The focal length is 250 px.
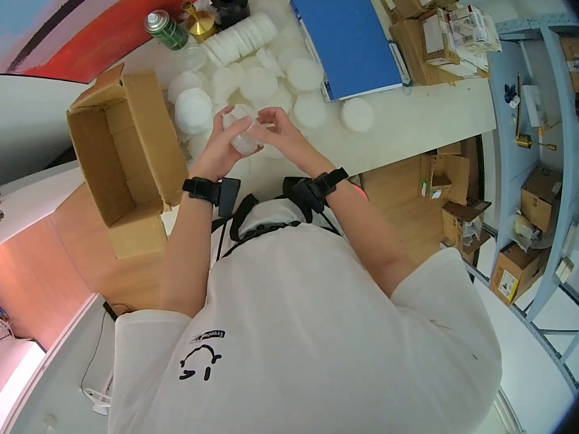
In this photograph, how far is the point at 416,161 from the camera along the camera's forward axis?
1471 mm

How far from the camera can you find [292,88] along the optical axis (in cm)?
56.3

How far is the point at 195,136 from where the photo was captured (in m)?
0.550

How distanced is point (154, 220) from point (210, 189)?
0.188 metres

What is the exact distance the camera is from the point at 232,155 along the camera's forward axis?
0.437m

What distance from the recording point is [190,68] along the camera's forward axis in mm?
499

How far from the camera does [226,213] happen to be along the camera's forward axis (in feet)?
1.383

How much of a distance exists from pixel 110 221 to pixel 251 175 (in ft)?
1.316

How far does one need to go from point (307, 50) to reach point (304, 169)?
14.66 inches

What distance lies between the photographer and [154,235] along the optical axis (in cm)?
47.3

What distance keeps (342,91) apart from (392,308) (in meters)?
0.548

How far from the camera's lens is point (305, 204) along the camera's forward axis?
0.469 meters

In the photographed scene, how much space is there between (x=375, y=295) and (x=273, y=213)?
296mm

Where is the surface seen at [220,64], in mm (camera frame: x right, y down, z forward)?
(-152, -364, 483)

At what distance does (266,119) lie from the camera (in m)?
0.456

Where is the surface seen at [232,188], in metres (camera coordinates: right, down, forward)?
(-0.101, -0.051, 0.421)

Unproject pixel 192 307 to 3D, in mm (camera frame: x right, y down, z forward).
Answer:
(-144, 141, 334)
